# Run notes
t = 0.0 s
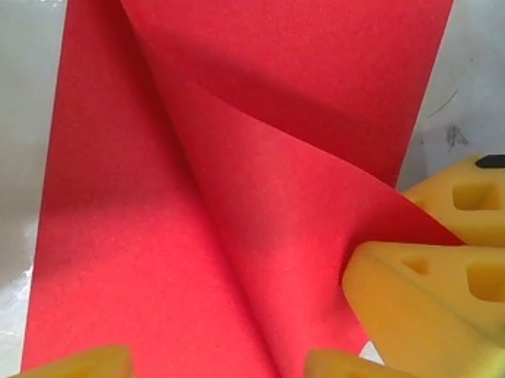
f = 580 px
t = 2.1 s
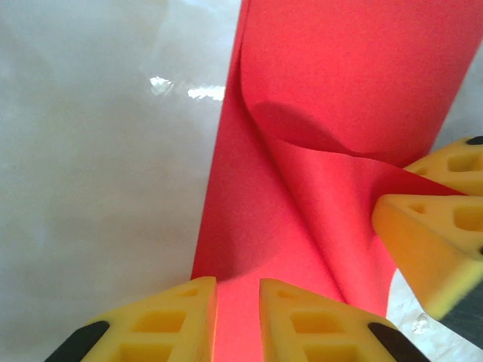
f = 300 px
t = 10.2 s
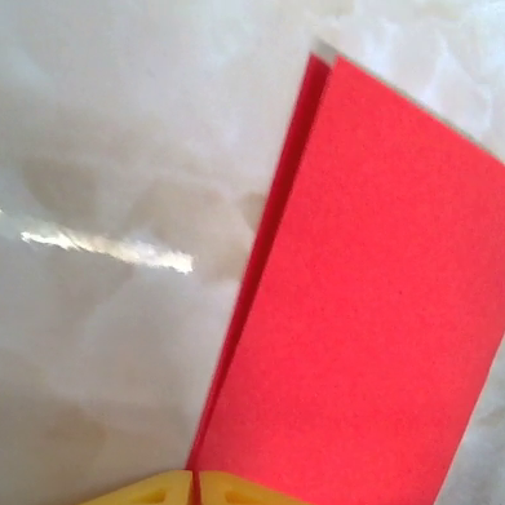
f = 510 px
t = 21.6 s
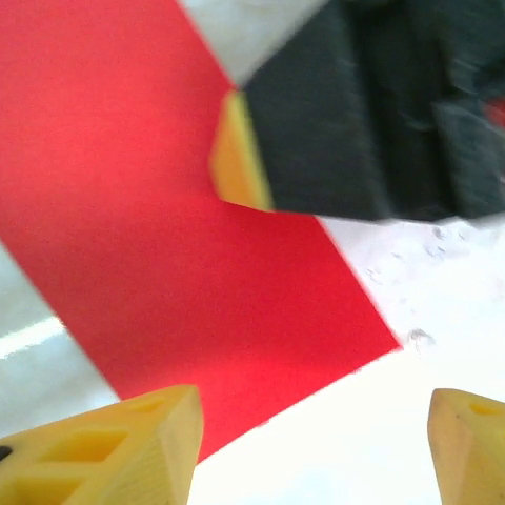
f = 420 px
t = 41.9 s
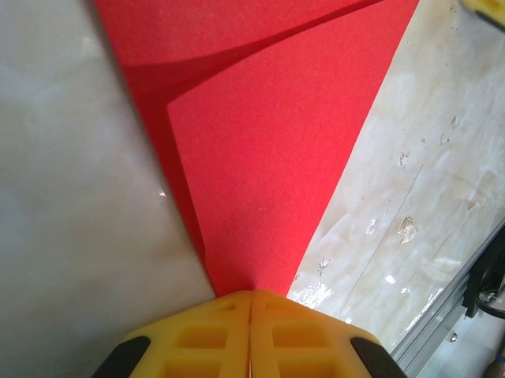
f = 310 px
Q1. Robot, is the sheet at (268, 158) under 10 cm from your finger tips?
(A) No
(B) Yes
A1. (B)

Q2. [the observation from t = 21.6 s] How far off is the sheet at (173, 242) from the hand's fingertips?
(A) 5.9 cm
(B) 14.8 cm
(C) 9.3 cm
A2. (C)

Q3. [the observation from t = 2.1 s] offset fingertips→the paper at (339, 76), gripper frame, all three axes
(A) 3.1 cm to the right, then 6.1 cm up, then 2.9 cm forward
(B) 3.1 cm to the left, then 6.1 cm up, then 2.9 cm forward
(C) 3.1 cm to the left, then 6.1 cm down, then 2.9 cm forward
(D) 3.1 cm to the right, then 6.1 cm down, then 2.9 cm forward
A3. (A)

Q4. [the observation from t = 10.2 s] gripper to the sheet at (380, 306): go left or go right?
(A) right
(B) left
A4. (A)

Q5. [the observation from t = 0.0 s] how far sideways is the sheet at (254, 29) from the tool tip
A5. 0.7 cm to the right

